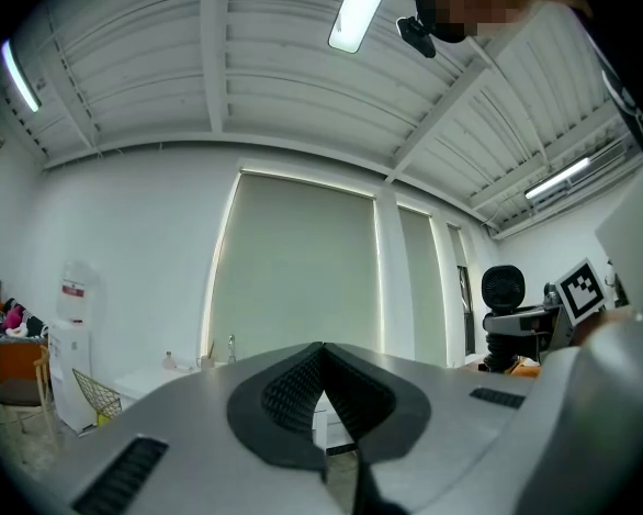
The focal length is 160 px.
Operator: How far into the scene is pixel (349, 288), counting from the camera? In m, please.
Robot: About 1.563 metres.
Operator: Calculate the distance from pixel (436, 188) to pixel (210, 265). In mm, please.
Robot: About 2881 millimetres.
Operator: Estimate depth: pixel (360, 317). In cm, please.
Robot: About 150.4 centimetres.
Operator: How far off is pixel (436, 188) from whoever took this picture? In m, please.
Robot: About 2.032 metres.
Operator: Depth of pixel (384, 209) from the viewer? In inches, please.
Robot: About 72.0 inches.
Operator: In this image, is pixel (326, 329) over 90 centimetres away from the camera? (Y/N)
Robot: Y.
